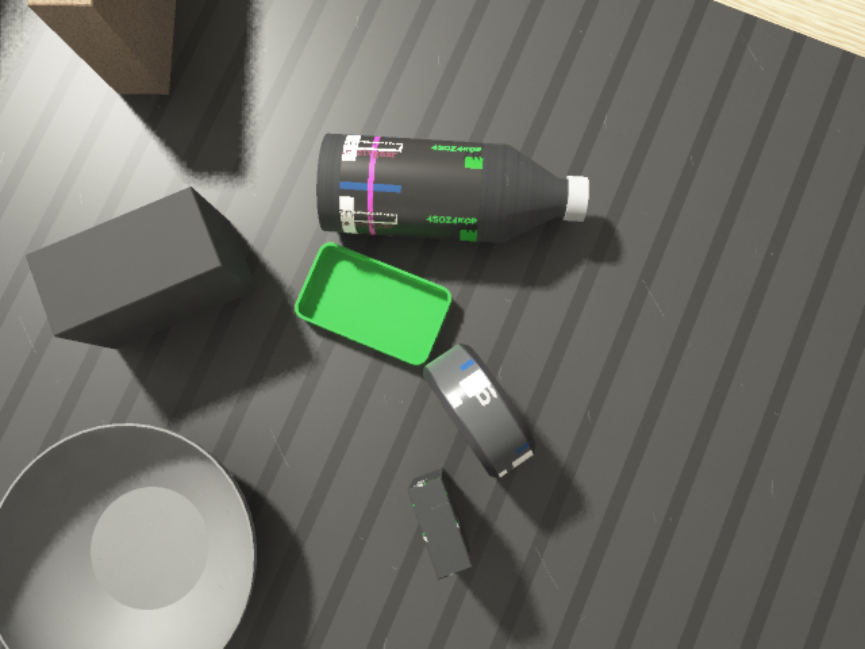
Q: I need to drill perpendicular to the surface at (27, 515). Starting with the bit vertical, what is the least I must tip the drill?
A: about 53°
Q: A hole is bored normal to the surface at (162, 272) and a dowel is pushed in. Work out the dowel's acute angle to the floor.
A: about 90°
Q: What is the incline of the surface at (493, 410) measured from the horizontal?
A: about 6°
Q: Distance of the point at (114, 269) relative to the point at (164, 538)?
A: about 189 mm
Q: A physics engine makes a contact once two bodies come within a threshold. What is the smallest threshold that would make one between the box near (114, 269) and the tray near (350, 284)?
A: about 34 mm
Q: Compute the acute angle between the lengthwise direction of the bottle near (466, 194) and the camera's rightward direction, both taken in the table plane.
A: about 4°
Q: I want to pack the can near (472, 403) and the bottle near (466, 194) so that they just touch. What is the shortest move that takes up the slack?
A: about 73 mm
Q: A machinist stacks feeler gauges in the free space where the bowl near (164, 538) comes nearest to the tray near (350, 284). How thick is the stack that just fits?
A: about 107 mm
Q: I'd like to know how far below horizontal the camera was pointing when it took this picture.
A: about 82°
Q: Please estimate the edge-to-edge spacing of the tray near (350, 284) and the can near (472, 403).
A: about 12 mm
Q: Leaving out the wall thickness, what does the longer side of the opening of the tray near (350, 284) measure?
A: about 96 mm
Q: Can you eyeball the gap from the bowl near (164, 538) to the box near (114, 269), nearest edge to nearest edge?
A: about 56 mm
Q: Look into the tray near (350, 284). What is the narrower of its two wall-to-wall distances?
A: about 54 mm
